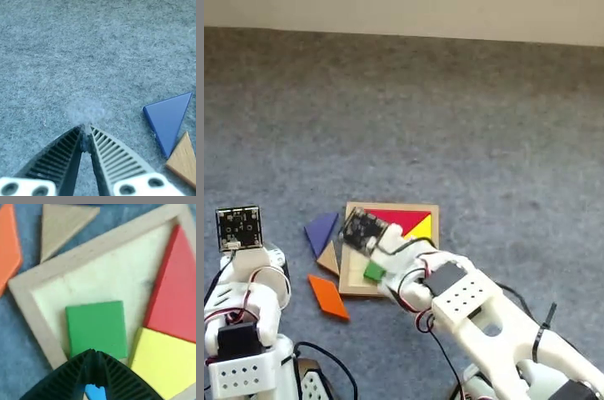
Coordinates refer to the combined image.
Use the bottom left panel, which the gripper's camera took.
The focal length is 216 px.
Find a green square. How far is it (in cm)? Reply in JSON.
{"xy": [96, 327], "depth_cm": 13.1}
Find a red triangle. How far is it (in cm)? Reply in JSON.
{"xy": [185, 308], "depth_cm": 14.2}
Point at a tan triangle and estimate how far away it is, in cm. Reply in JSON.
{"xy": [63, 221], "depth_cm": 12.9}
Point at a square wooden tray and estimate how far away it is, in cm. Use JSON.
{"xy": [94, 245], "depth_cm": 13.2}
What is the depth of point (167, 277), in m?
0.140
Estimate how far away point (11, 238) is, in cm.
12.4
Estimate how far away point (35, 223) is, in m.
0.134
